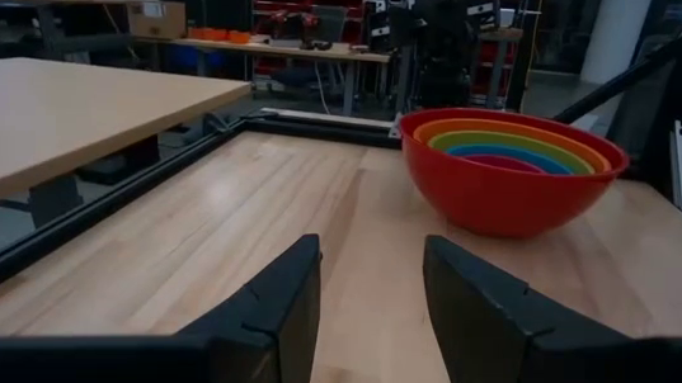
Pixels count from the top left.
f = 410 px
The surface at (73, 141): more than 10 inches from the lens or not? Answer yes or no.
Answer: yes
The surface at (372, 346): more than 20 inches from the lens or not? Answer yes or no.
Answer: no
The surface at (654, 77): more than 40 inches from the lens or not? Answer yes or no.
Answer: no
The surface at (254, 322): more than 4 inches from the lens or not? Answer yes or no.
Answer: no
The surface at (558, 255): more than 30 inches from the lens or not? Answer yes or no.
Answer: no
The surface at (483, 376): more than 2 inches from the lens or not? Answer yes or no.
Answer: yes
